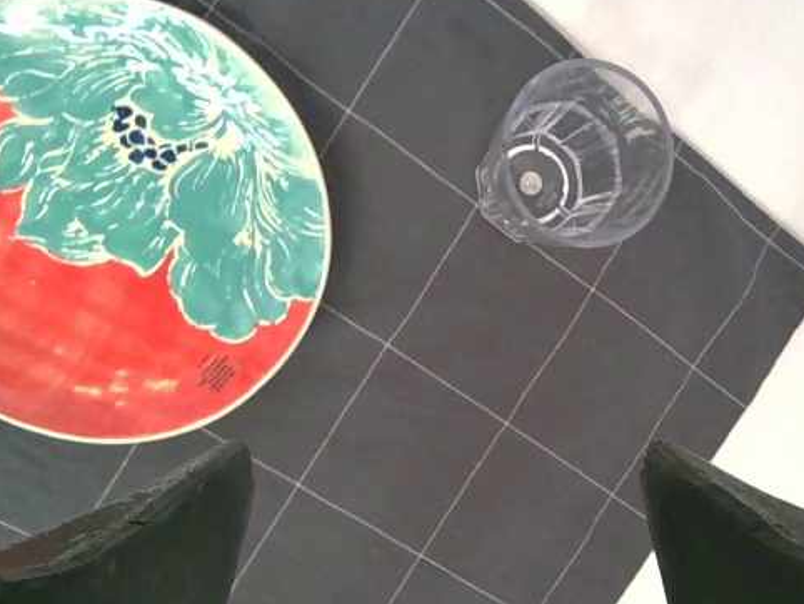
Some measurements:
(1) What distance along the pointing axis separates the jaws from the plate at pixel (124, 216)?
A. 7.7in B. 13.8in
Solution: A
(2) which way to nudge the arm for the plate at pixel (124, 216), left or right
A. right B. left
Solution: B
